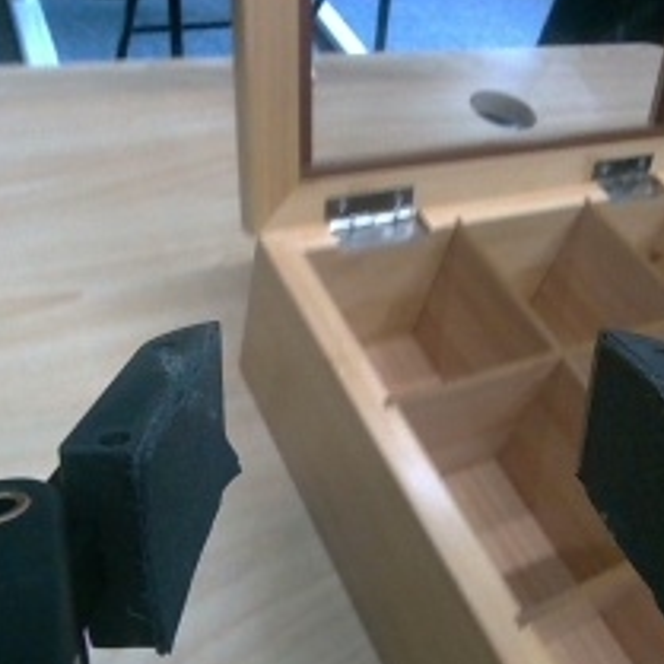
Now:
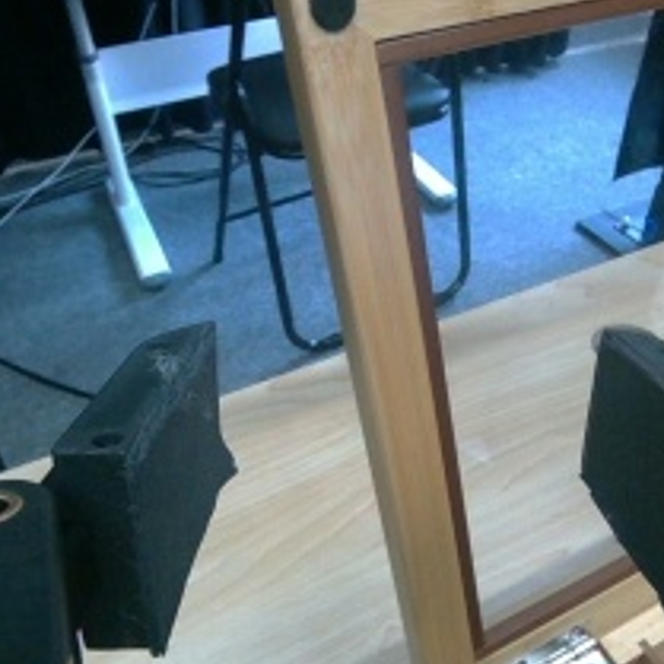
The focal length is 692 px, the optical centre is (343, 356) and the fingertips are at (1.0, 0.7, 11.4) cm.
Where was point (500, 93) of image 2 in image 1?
out of view
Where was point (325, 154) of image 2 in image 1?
out of view
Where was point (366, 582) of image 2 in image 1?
[212, 221]
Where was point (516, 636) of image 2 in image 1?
[342, 172]
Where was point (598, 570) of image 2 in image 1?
[436, 147]
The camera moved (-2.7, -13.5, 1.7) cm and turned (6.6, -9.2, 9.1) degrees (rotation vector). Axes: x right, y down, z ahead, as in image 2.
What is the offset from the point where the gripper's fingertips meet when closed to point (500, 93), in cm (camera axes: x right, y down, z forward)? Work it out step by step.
In image 1: out of view, so can't triangulate
Depth ~ 17.8 cm
Right of the camera = (x - centre x) * depth / focal length = (500 - 343) * 17.8 / 692 = 4.0 cm
Down from the camera = (y - centre y) * depth / focal length = (93 - 356) * 17.8 / 692 = -6.8 cm
Offset = (right, down, depth) - fingertips = (4.0, -6.8, 17.8) - (1.0, 0.7, 11.4) = (3.0, -7.5, 6.4) cm
Between the fingers? no
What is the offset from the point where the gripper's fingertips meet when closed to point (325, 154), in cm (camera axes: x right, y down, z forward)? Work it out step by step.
In image 1: out of view, so can't triangulate
Depth ~ 15.8 cm
Right of the camera = (x - centre x) * depth / focal length = (325 - 343) * 15.8 / 692 = -0.4 cm
Down from the camera = (y - centre y) * depth / focal length = (154 - 356) * 15.8 / 692 = -4.6 cm
Offset = (right, down, depth) - fingertips = (-0.4, -4.6, 15.8) - (1.0, 0.7, 11.4) = (-1.4, -5.3, 4.4) cm
Between the fingers? no
